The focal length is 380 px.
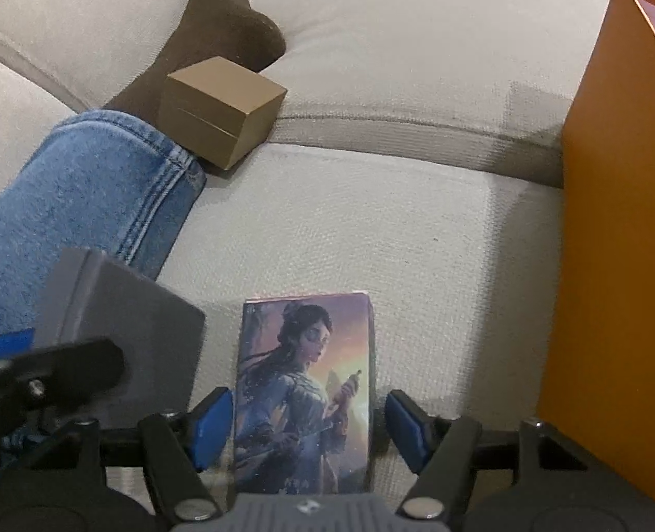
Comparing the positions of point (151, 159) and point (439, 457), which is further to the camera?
point (151, 159)

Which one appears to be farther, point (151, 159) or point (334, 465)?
point (151, 159)

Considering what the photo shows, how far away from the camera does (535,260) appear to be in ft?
0.55

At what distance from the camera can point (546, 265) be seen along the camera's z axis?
0.17 m

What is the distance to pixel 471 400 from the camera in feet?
0.49

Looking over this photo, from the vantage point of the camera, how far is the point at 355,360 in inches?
5.03

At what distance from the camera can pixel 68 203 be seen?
17.0 cm

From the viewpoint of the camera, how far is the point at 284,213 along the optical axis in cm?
21.1

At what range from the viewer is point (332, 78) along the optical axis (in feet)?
0.80

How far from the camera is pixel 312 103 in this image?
0.24 metres

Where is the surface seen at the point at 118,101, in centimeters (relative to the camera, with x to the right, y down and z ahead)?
(-14.1, -11.7, 22.4)

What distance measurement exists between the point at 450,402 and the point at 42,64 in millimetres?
354

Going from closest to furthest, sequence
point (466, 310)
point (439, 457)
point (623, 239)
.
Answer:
point (439, 457) → point (623, 239) → point (466, 310)

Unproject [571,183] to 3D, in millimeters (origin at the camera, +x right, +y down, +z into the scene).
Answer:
(122, -44, 166)

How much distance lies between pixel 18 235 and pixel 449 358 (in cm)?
21.0

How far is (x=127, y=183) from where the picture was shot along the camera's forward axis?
7.86 inches

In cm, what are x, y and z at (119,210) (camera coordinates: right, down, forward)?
(-11.6, -3.4, 19.6)

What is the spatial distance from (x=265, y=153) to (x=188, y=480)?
21.0 cm

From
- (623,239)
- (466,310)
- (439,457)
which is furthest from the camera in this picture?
(466,310)

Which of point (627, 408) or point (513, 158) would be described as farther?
point (513, 158)

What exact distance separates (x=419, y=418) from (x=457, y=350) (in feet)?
0.21

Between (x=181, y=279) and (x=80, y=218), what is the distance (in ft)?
0.23

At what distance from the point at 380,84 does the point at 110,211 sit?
0.587 ft
